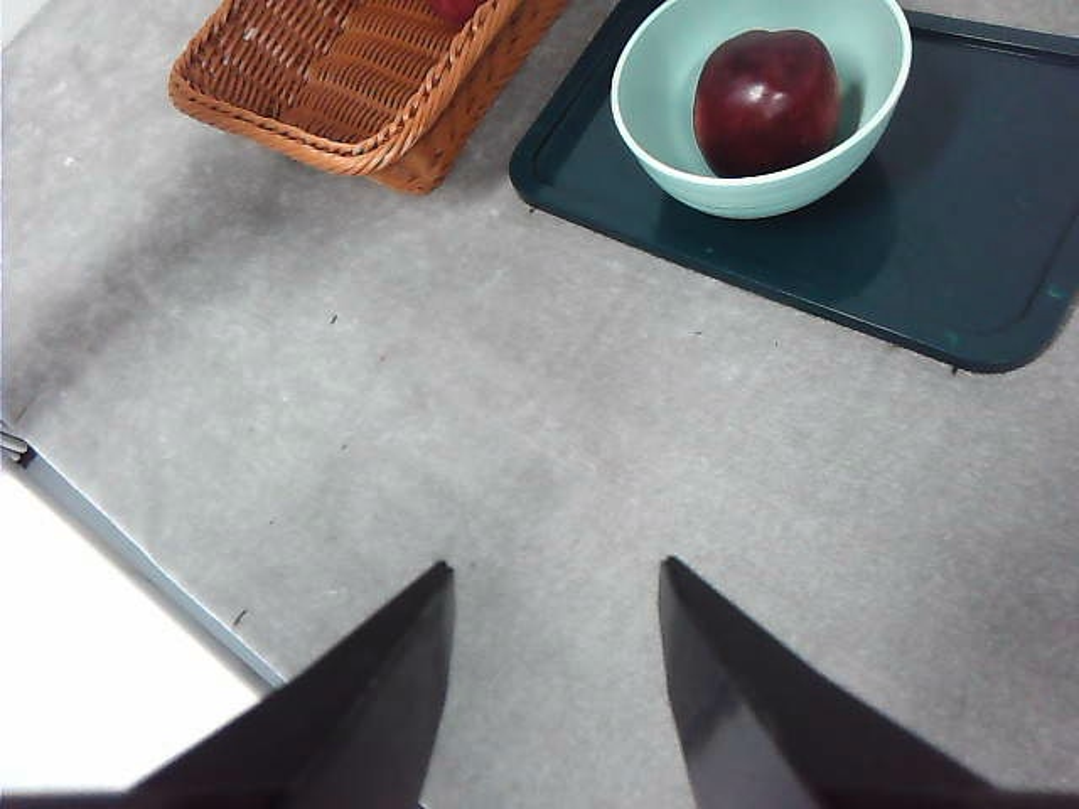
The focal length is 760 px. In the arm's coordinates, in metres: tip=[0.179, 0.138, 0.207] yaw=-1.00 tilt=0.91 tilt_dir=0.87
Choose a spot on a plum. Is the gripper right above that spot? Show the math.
Plum: pixel (767, 100)
Going straight down, the gripper lands at: (731, 712)
Error right in the image: about 0.047 m
Error up in the image: about 0.227 m
Image right, in the arm's axes = (cos(yaw), sin(yaw)) = (cos(-1.00), sin(-1.00)) = (0.540, -0.841)
Image up, in the arm's axes = (-sin(yaw), cos(yaw)) = (0.841, 0.540)
Move = error right * image right + error up * image up = 0.047 * (0.540, -0.841) + 0.227 * (0.841, 0.540) = (0.216, 0.083) m
Target = tip + move = (0.179, 0.138) + (0.216, 0.083) = (0.395, 0.221) m
Length of the move = sqrt(0.216^2 + 0.083^2) = 0.231 m
Lined up (within 0.02 m)? 0.231 >= 0.02, so no
